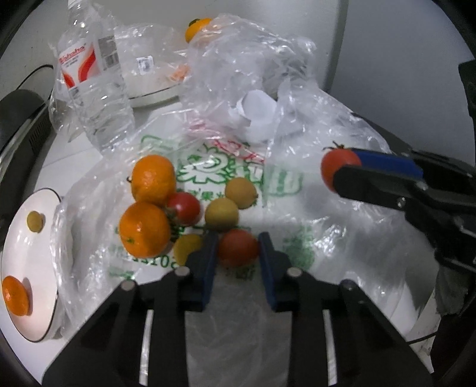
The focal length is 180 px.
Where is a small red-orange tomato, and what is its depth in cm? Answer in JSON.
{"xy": [238, 247], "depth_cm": 11.0}
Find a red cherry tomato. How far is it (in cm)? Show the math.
Location: (184, 208)
Endpoints: (175, 192), (195, 223)
Span in pixels = sqrt((195 - 175)^2 + (223 - 192)^2) = 37 px
Physical span: about 2.8 cm
Depth = focal length * physical span / span in pixels = 180 * 2.8 / 37 = 13.6 cm
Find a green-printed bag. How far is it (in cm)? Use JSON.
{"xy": [208, 173], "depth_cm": 17.8}
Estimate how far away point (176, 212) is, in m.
0.126
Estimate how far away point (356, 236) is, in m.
0.130
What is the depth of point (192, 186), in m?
0.168
